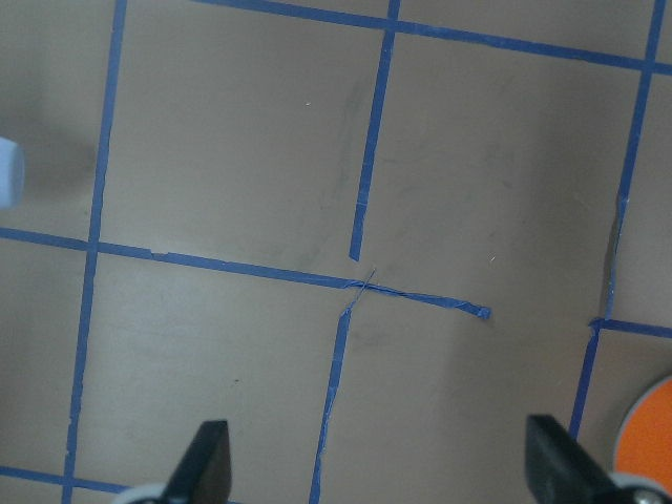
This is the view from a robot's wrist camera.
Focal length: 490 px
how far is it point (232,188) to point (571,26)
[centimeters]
Approx. 34.0 cm.
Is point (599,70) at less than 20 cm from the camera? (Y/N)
N.
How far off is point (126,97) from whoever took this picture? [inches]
Approx. 17.6 in.
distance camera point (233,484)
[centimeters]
Approx. 47.8 cm.
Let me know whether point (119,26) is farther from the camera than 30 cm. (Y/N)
Y.
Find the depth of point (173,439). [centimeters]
Approx. 47.4 cm.
